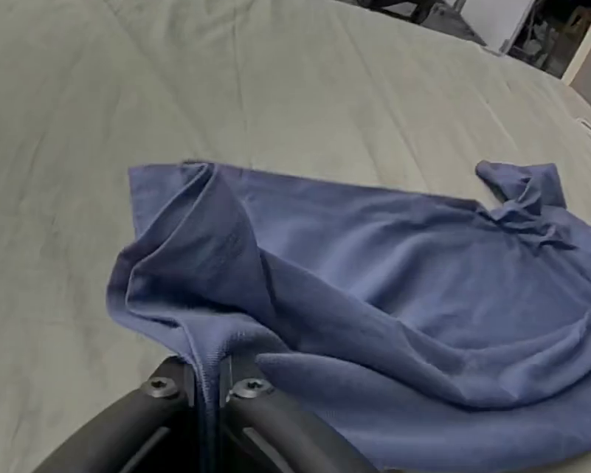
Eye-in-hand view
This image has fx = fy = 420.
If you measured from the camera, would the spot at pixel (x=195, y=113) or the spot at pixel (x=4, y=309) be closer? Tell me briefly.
The closer one is the spot at pixel (x=4, y=309).
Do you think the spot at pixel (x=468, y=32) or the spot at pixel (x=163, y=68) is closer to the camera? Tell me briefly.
The spot at pixel (x=163, y=68) is nearer.
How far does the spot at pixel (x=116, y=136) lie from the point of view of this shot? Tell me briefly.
I'd say 36.1 centimetres.
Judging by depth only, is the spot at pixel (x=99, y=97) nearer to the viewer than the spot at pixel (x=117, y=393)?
No.
